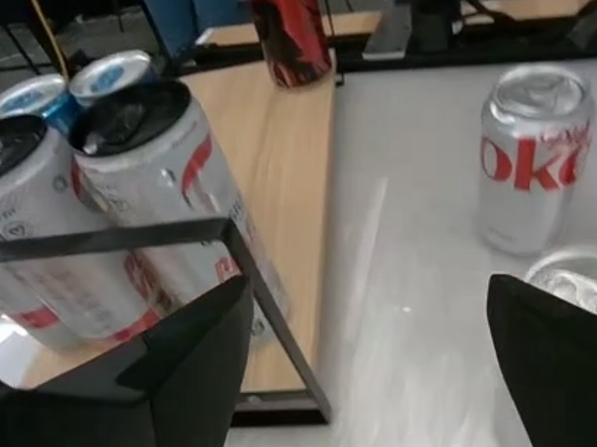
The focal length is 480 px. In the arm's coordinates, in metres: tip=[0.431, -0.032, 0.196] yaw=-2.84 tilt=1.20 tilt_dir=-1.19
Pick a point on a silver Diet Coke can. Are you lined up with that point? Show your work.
Silver Diet Coke can: at (0, 183)
Where the gripper would land if lowered vertically: below the image
Offset right in the image ~ -0.140 m
Offset up in the image ~ 0.076 m
Image right, in the arm's axes = (cos(yaw), sin(yaw)) = (cos(-2.84), sin(-2.84)) = (-0.955, -0.297)
Image up, in the arm's axes = (-sin(yaw), cos(yaw)) = (0.297, -0.955)
Move = offset right * image right + offset up * image up = -0.140 * (-0.955, -0.297) + 0.076 * (0.297, -0.955) = (0.156, -0.031) m
New position = tip + move = (0.431, -0.032) + (0.156, -0.031) = (0.587, -0.063) m
Distance to move = sqrt(0.156**2 + (-0.031)**2) = 0.159 m
Lined up (within 0.02 m)? 0.159 >= 0.02, so no
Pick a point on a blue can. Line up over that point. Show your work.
Blue can: at (40, 97)
Where the gripper would land if lowered vertically: below the image
Offset right in the image ~ -0.190 m
Offset up in the image ~ 0.192 m
Image right, in the arm's axes = (cos(yaw), sin(yaw)) = (cos(-2.84), sin(-2.84)) = (-0.955, -0.297)
Image up, in the arm's axes = (-sin(yaw), cos(yaw)) = (0.297, -0.955)
Move = offset right * image right + offset up * image up = -0.190 * (-0.955, -0.297) + 0.192 * (0.297, -0.955) = (0.238, -0.127) m
New position = tip + move = (0.431, -0.032) + (0.238, -0.127) = (0.669, -0.159) m
Distance to move = sqrt(0.238**2 + (-0.127)**2) = 0.270 m
Lined up to begin with (within 0.02 m)? 0.270 >= 0.02, so no
